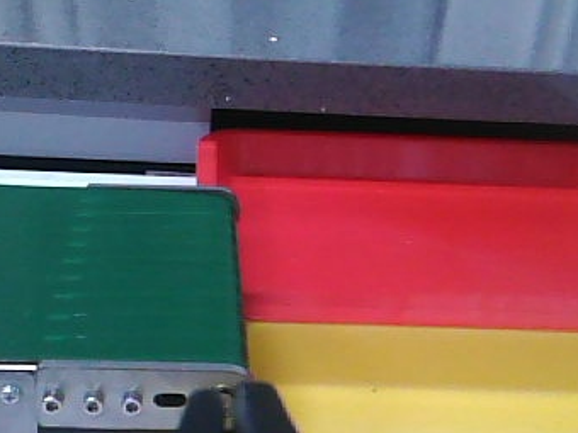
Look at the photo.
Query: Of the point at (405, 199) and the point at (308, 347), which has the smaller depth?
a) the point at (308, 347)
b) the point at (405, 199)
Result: a
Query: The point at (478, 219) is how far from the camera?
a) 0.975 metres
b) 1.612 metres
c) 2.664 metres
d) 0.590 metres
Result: d
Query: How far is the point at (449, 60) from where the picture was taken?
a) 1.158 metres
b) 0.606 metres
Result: b
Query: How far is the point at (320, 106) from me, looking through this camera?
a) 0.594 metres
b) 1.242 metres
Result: a
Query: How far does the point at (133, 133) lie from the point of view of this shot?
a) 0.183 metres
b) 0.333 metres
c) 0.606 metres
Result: c
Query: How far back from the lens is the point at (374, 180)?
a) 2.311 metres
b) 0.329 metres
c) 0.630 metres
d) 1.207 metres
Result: c
